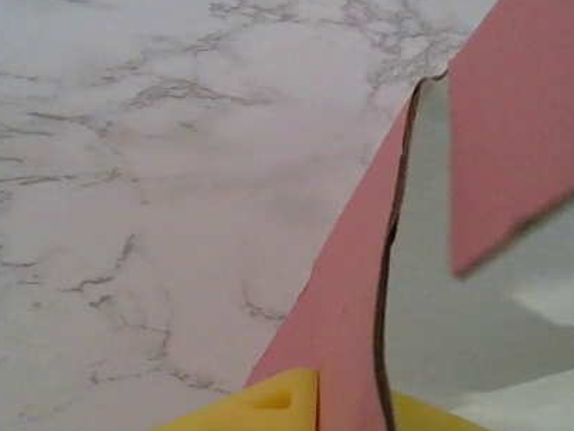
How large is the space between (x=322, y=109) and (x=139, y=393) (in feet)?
0.531

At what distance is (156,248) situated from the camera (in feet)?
0.631

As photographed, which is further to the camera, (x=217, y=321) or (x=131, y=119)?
(x=131, y=119)

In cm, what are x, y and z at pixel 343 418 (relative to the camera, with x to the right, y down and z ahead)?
(0.7, 2.6, 7.1)

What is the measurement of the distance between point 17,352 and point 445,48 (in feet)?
1.009

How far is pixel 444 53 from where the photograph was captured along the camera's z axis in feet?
1.163

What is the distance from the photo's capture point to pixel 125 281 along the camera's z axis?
0.594ft

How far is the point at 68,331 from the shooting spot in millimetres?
165

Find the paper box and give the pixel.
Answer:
(556, 94)

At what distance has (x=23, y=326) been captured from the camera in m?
0.161

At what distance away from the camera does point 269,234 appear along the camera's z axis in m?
0.215

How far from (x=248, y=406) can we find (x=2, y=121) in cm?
16.4

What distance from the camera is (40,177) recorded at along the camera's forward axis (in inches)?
7.53

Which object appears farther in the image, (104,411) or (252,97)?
(252,97)

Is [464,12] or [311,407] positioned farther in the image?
[464,12]

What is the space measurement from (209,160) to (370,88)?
11.6cm

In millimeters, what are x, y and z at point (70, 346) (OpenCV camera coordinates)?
(-63, 38, 163)

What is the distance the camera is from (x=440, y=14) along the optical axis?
38.6cm
